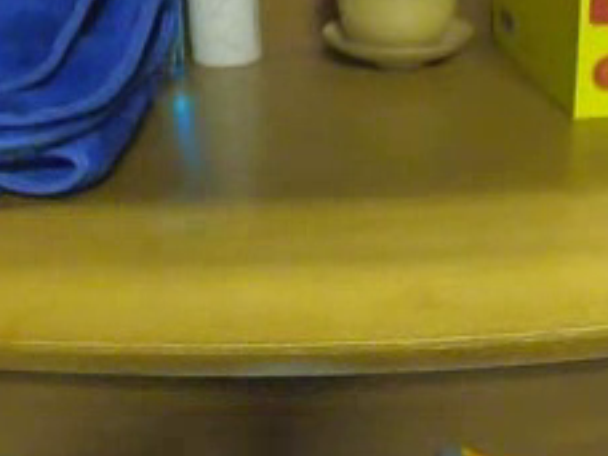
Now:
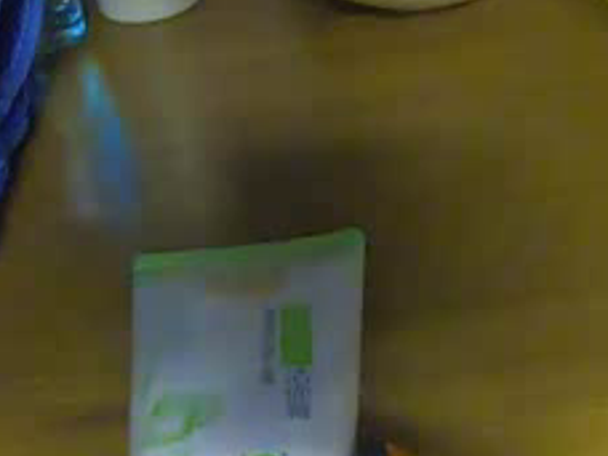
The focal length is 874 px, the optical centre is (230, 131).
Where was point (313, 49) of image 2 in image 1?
[331, 88]
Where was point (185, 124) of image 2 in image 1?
[247, 104]
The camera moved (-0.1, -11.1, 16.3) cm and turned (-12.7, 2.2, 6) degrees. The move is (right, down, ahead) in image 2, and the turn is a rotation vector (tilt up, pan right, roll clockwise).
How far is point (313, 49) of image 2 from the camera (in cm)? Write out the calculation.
Same point in image 1: (331, 88)
Lens distortion: too large to triangulate
Depth ~ 30.0 cm
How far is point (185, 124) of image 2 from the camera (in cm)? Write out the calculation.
Same point in image 1: (247, 104)
Lens distortion: small
Without the rotation = (247, 104) rotated by (12.7, -2.2, -6) degrees = (200, -94)
Disparity in y = -94 - 124 = -218 px
Pixels from centre = -94 - 131 = -225 px
Depth = (focal length * move down - pixels from centre * move ahead) / disparity = (874 * (-11.1) - (-225) * 16.3) / (-218) = (-9701.4 - (-3667.5)) / (-218) = -6033.9 / (-218) = 27.7 cm
